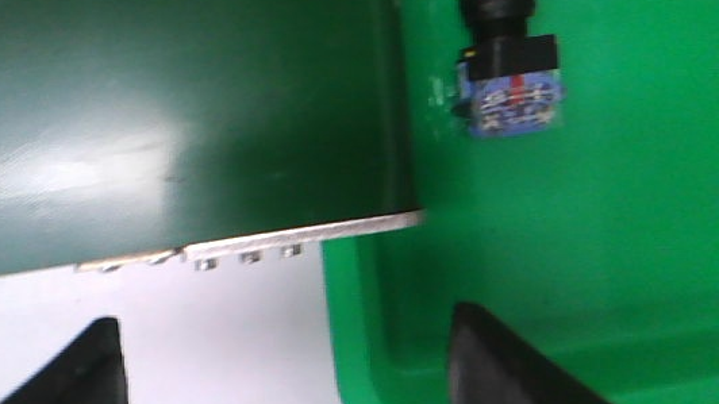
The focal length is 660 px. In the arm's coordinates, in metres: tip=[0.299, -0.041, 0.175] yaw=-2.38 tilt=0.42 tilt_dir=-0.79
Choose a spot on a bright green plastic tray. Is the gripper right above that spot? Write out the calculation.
Bright green plastic tray: at (579, 229)
Going straight down, the gripper lands at: (294, 281)
Gap right in the picture ~ 0.123 m
Gap up in the picture ~ 0.018 m
Picture right, in the arm's axes = (cos(yaw), sin(yaw)) = (cos(-2.38), sin(-2.38)) = (-0.724, -0.690)
Picture up, in the arm's axes = (-sin(yaw), cos(yaw)) = (0.690, -0.724)
Move = gap right * picture right + gap up * picture up = 0.123 * (-0.724, -0.690) + 0.018 * (0.690, -0.724) = (-0.077, -0.098) m
Target = tip + move = (0.299, -0.041) + (-0.077, -0.098) = (0.222, -0.139) m
Distance to move = sqrt((-0.077)**2 + (-0.098)**2) = 0.125 m
Lined up (within 0.02 m)? 0.125 >= 0.02, so no
